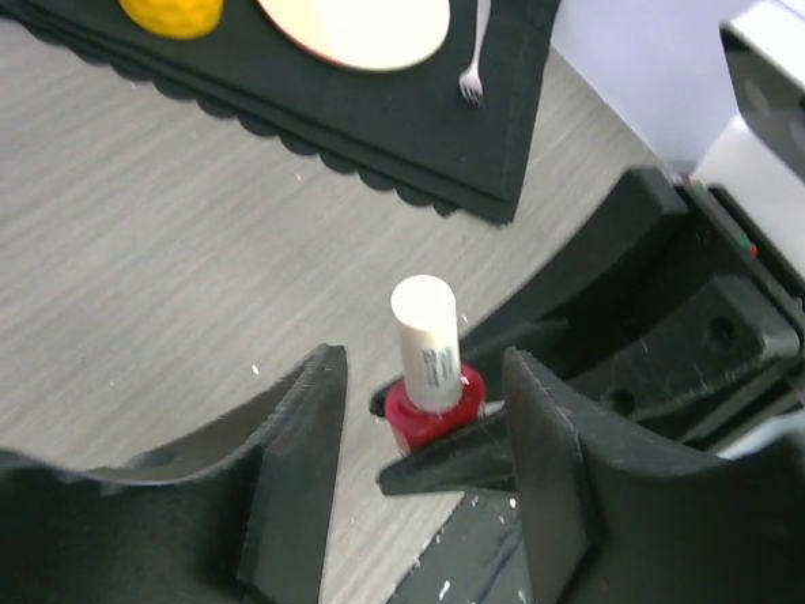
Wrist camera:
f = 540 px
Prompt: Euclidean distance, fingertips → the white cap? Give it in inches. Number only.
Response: 1.2

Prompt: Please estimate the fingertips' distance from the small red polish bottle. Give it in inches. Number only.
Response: 0.4

